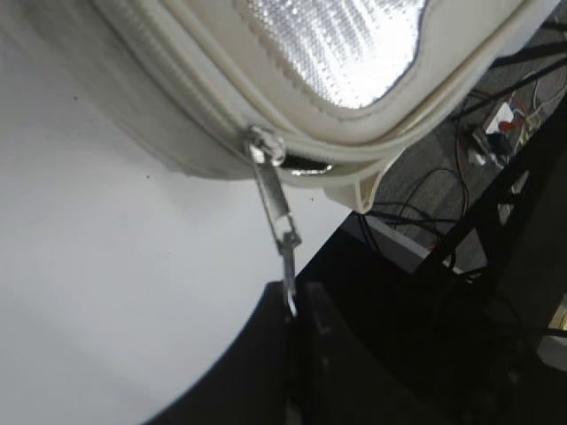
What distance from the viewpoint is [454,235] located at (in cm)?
56.8

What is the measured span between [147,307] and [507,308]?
452mm

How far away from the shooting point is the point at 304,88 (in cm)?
11.7

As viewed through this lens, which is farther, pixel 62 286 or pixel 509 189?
pixel 509 189

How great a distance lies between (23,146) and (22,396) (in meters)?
0.127

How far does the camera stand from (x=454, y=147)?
5.452ft

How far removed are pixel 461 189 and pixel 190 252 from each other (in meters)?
1.633

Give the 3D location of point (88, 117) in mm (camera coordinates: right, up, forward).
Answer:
(-100, 41, 224)

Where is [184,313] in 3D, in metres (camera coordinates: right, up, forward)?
(-0.059, -0.070, 0.263)

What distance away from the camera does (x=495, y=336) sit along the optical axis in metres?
0.407

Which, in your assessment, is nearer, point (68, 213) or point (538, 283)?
point (68, 213)

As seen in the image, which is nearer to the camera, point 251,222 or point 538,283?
point 251,222

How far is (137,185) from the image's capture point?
0.788 ft

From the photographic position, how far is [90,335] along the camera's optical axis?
23.8 centimetres

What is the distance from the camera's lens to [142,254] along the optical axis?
246 mm

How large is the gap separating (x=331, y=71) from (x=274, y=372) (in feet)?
0.262

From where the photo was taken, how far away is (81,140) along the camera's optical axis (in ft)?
0.735
